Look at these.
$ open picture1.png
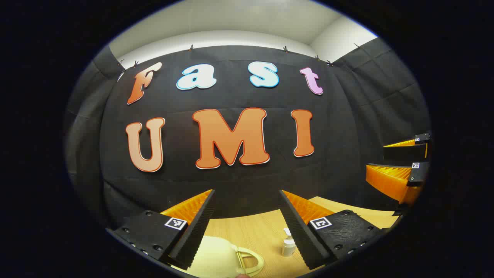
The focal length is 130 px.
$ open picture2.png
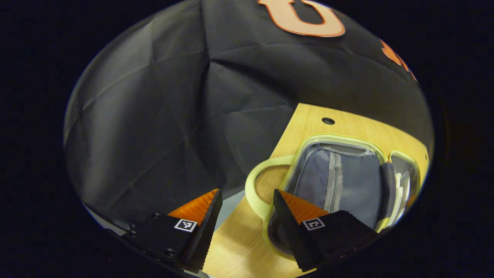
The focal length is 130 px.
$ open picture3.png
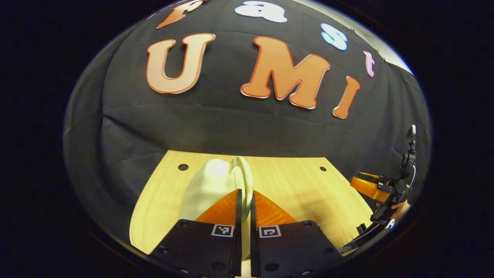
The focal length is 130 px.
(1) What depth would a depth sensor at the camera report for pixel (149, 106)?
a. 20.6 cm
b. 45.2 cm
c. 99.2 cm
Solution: b
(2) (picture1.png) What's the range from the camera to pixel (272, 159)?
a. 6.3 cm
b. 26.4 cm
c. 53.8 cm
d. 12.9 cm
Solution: c
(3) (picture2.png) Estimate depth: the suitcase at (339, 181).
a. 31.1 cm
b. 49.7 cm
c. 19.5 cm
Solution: c
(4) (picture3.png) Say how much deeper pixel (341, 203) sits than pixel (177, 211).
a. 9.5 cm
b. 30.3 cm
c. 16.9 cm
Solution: a
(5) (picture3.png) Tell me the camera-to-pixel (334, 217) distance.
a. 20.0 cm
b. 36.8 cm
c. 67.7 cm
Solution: b
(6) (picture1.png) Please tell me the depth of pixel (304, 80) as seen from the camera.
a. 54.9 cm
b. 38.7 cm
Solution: a
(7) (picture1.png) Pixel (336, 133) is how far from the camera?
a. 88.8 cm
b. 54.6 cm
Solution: b
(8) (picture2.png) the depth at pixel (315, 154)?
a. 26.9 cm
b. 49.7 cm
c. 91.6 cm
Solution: a
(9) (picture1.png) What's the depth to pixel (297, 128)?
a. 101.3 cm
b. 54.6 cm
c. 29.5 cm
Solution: b
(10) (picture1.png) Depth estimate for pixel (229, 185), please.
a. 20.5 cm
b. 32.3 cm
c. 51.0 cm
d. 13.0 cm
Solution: c
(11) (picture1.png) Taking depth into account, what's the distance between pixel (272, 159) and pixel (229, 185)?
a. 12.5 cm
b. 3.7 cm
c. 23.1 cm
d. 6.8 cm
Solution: c
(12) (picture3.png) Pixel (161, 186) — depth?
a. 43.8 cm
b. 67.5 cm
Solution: a
